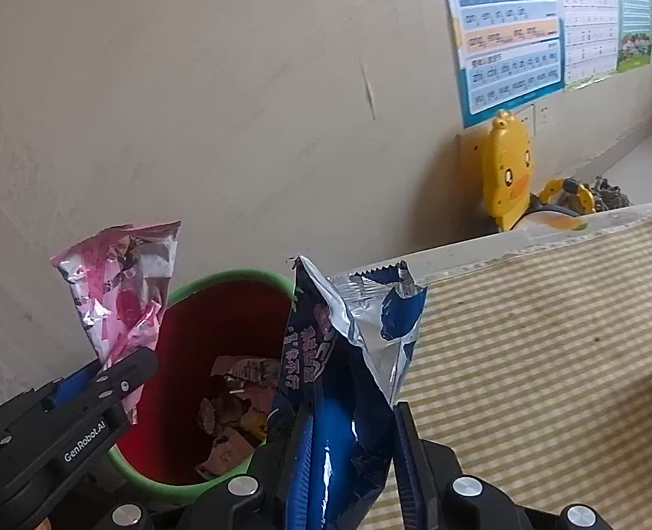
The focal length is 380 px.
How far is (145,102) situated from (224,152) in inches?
5.07

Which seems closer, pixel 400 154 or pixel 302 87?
pixel 302 87

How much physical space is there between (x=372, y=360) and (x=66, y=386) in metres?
0.182

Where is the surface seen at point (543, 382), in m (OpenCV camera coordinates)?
(0.170, 0.087, 0.251)

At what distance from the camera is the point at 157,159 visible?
1.430 ft

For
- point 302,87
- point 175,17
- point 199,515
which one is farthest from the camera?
point 302,87

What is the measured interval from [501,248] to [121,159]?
447 millimetres

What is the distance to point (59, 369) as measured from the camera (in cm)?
47.8

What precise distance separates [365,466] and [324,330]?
1.68 inches

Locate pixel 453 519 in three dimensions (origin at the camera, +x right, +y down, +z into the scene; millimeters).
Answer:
(25, 50, 61)

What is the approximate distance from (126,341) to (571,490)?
0.994ft

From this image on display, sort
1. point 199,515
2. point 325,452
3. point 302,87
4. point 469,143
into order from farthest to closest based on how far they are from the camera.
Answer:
point 469,143 → point 302,87 → point 325,452 → point 199,515

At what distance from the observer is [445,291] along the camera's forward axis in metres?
0.341

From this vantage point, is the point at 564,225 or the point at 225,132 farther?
the point at 225,132

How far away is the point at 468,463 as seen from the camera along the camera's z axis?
22.6 centimetres

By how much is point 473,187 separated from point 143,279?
0.728 metres

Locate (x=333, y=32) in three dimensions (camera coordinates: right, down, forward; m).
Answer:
(0.004, -0.325, 0.458)

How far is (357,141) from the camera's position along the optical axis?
0.574 meters

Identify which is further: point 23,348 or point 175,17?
point 23,348

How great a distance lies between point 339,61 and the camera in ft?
1.601

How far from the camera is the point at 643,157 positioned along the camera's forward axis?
3.615 ft

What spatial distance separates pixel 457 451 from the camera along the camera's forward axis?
235 mm

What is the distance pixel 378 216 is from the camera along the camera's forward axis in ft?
2.230
